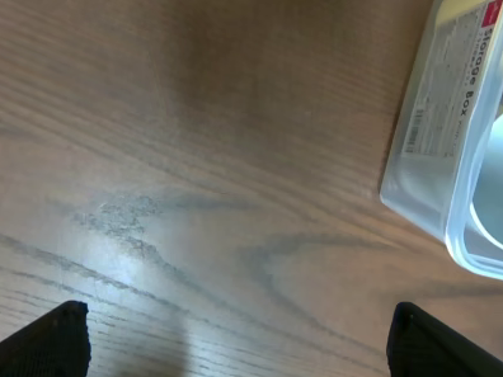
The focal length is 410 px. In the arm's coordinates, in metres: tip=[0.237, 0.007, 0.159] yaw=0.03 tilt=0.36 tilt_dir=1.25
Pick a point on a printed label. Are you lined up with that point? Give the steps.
Printed label: pixel (456, 57)
Going straight down, the gripper lands at: (197, 198)
Gap right in the picture ≈ 0.127 m
Gap up in the picture ≈ 0.082 m
Picture right, in the arm's axes = (cos(yaw), sin(yaw)) = (cos(0.03), sin(0.03)) = (1.000, 0.030)
Picture up, in the arm's axes = (-sin(yaw), cos(yaw)) = (-0.030, 1.000)
Move = gap right × picture right + gap up × picture up = 0.127 × (1.000, 0.030) + 0.082 × (-0.030, 1.000) = (0.125, 0.086) m
Target = tip + move = (0.237, 0.007) + (0.125, 0.086) = (0.362, 0.093) m
Distance to move = √(0.125² + 0.086²) = 0.152 m
Lined up (within 0.02 m)? 0.152 ≥ 0.02, so no
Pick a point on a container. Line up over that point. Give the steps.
Container: pixel (462, 88)
Going straight down, the gripper lands at: (197, 198)
Gap right in the picture ≈ 0.119 m
Gap up in the picture ≈ 0.065 m
Picture right, in the arm's axes = (cos(yaw), sin(yaw)) = (cos(0.03), sin(0.03)) = (1.000, 0.030)
Picture up, in the arm's axes = (-sin(yaw), cos(yaw)) = (-0.030, 1.000)
Move = gap right × picture right + gap up × picture up = 0.119 × (1.000, 0.030) + 0.065 × (-0.030, 1.000) = (0.117, 0.069) m
Target = tip + move = (0.237, 0.007) + (0.117, 0.069) = (0.354, 0.076) m
Distance to move = √(0.117² + 0.069²) = 0.136 m
Lined up before the move (within 0.02 m)? 0.136 ≥ 0.02, so no
